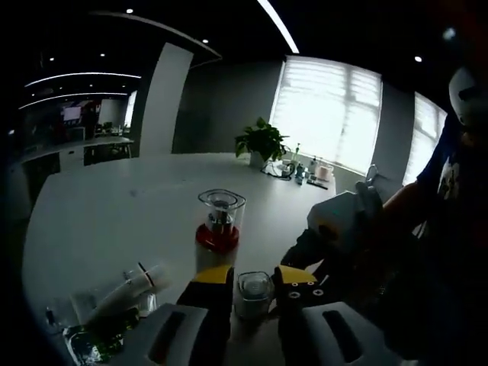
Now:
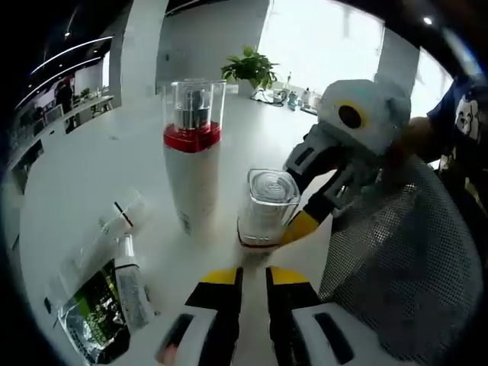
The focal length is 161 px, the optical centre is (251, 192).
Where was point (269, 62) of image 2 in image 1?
[280, 135]
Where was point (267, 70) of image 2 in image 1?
[277, 142]
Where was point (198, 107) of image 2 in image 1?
[225, 222]
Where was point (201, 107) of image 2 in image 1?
[227, 222]
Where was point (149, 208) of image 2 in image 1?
[167, 273]
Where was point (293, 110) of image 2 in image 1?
[300, 184]
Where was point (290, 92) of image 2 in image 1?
[297, 164]
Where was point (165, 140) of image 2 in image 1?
[196, 237]
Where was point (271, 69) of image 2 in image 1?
[281, 141]
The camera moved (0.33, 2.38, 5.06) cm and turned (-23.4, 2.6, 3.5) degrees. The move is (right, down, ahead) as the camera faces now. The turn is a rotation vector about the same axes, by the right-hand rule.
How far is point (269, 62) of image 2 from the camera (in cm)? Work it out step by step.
Match in image 1: (280, 135)
Lens distortion: too large to triangulate
Depth by eye: about 82.3 cm
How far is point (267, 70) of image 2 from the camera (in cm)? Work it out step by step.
Match in image 1: (277, 142)
Lens distortion: too large to triangulate
Depth by eye: about 83.9 cm
